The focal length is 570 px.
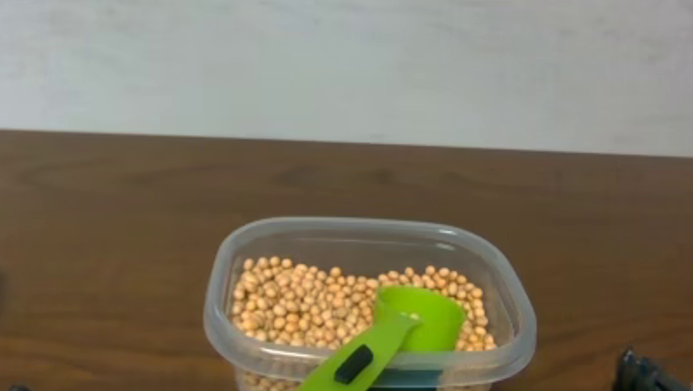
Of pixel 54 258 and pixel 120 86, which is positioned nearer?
pixel 54 258

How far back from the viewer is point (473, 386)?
26.2 cm

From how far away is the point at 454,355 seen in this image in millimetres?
248

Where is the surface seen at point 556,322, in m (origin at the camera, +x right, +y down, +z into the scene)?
(0.142, 0.087, 0.388)

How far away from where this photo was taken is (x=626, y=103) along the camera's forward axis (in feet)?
2.056

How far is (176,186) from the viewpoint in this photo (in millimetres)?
510

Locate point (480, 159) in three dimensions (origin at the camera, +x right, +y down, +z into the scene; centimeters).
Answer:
(14.3, -3.8, 62.1)

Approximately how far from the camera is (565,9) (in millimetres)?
576

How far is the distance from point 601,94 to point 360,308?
1.430 ft

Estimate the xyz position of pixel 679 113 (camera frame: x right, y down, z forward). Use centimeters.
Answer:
(36.0, -8.7, 63.9)

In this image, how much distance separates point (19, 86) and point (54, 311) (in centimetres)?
32.3

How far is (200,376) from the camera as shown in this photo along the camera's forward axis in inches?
12.39

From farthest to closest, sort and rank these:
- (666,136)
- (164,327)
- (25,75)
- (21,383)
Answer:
(666,136), (25,75), (164,327), (21,383)

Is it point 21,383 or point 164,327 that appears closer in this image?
point 21,383

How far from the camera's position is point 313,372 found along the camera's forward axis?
0.212 metres

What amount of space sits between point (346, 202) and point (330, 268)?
0.176 meters

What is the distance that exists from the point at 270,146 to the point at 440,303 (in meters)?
0.352

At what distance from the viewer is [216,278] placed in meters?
0.278

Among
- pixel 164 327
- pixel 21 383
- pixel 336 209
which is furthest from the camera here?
pixel 336 209

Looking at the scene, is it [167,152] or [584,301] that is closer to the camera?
[584,301]

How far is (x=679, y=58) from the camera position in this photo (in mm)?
609

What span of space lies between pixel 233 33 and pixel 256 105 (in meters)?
0.076

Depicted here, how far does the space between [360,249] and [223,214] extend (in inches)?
7.01
